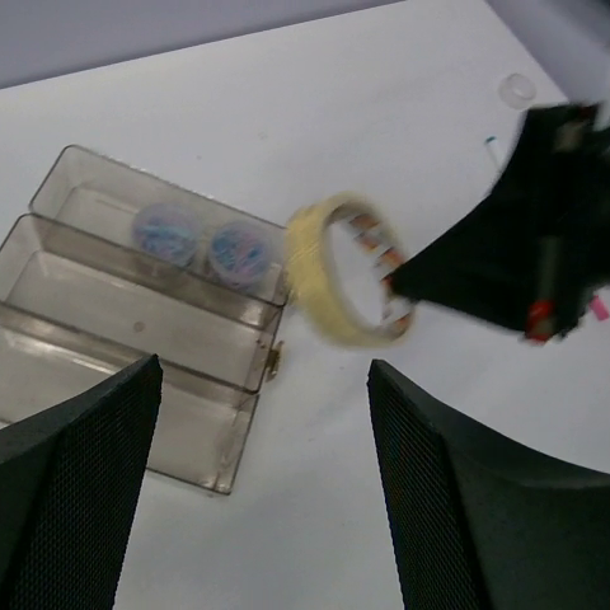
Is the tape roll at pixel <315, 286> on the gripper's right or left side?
right

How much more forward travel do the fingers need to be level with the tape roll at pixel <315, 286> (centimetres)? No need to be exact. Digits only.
6

